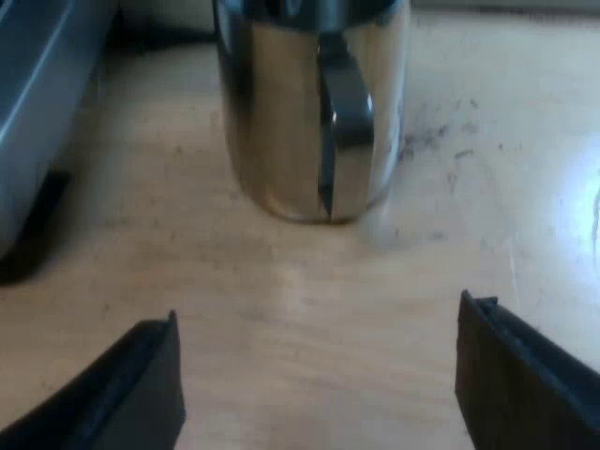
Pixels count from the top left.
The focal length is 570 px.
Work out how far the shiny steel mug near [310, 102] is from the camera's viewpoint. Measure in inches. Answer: about 7.9 in
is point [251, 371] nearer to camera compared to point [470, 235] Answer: yes
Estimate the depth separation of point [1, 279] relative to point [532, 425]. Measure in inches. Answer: about 6.0 in
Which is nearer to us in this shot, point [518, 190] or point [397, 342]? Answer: point [397, 342]
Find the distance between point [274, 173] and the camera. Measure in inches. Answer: about 9.2 in
